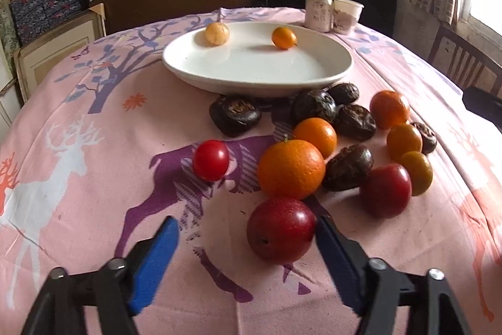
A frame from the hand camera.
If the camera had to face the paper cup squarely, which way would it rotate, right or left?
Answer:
right
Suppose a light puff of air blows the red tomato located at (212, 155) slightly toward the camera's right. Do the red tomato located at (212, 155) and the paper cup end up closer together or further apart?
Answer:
closer together
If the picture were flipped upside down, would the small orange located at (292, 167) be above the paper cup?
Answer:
yes
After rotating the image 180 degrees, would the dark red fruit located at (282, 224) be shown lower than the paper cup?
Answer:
no
